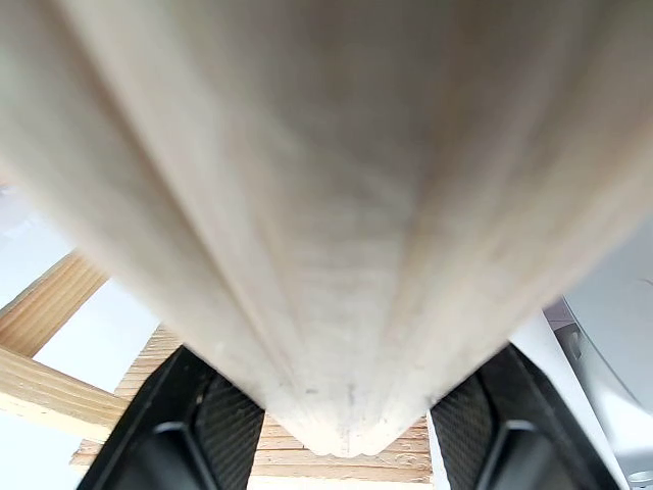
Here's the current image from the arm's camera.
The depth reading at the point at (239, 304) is 5 cm.
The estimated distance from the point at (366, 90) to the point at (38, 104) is 4 cm.
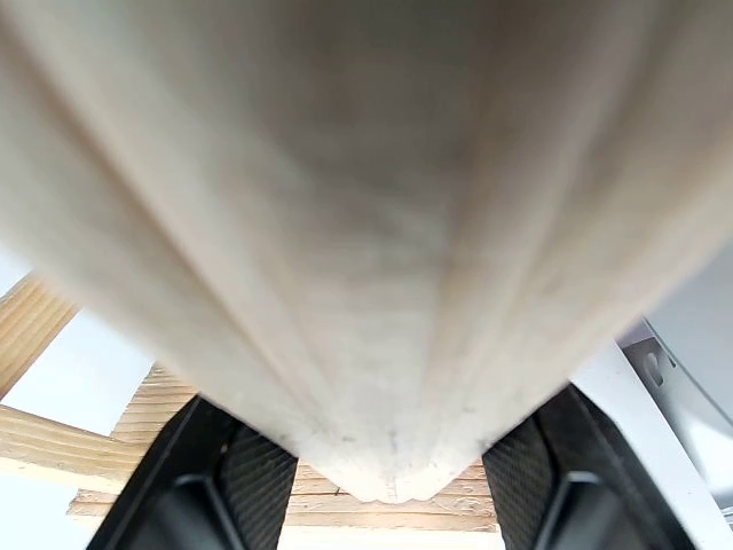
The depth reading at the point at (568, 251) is 4 cm.
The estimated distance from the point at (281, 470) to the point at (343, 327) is 4 cm.
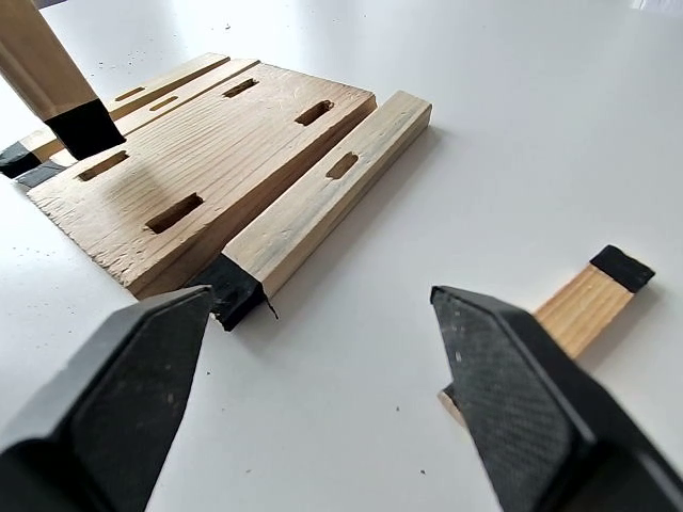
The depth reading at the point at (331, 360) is 15 cm.
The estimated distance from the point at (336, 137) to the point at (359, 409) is 18 cm.
